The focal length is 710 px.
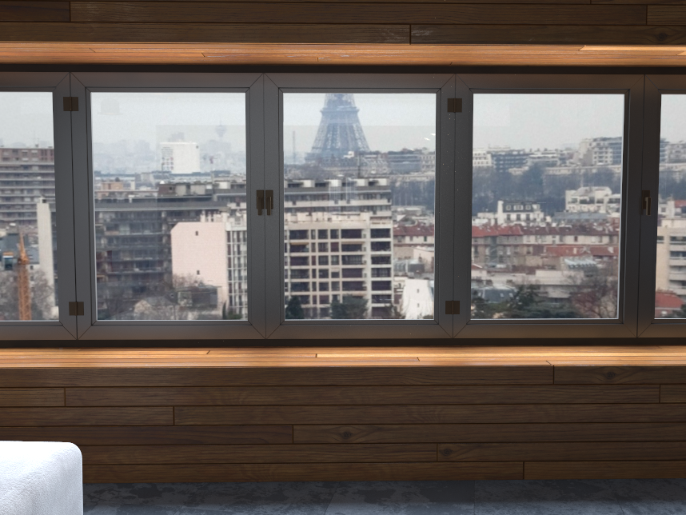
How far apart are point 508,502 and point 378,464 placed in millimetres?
596

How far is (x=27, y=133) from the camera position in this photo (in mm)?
3566

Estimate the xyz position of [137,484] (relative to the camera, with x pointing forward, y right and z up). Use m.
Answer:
(3.20, -0.92, -1.02)

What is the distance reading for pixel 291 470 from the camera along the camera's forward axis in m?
3.22

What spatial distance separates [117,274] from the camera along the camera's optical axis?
143 inches

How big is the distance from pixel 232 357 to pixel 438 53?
5.65ft

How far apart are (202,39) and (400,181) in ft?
3.88

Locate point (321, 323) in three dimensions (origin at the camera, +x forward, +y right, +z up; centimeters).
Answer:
(365, -11, -34)

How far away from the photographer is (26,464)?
2215mm

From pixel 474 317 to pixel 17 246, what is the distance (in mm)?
2360

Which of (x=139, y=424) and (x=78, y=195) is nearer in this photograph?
(x=139, y=424)

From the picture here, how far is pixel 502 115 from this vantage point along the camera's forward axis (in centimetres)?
359

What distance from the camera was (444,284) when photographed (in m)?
3.63

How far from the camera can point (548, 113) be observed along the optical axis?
11.8 feet

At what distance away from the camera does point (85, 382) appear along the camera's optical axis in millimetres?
3182

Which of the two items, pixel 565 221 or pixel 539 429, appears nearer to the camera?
pixel 539 429

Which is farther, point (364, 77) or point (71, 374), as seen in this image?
point (364, 77)

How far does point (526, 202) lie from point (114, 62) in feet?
7.14

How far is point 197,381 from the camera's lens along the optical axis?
10.5 feet

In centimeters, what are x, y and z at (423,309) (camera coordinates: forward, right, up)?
(366, 42, -27)

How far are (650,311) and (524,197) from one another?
2.90 ft
